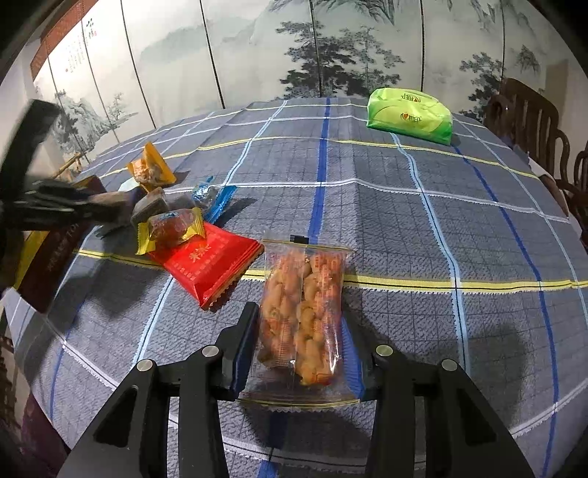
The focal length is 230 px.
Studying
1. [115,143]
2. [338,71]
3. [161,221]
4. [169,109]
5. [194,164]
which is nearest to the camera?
[161,221]

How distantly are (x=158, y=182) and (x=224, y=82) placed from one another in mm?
952

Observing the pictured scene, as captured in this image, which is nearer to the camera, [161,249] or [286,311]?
[286,311]

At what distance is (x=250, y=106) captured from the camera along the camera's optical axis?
1.551 ft

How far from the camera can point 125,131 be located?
1082mm

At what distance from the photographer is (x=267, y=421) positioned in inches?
3.58

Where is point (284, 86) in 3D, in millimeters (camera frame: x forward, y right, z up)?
(841, -49, 740)

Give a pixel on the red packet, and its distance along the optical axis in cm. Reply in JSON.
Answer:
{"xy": [207, 262], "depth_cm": 14.6}

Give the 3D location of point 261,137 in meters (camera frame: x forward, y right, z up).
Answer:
(0.314, -0.052, 0.170)

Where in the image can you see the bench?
(528,113)

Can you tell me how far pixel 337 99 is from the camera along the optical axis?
44.0cm

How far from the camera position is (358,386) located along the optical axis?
68 mm

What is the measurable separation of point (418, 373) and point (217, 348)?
0.08 metres

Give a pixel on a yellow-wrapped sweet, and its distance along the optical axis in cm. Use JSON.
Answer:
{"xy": [173, 229], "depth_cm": 15.5}

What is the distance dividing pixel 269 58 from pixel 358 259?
104.2 centimetres

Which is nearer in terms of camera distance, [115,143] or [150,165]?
[150,165]

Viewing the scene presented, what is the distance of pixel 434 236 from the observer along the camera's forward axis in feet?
0.51

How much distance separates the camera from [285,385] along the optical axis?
0.09 metres

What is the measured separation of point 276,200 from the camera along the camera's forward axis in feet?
0.67

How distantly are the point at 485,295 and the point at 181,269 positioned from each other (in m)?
0.22
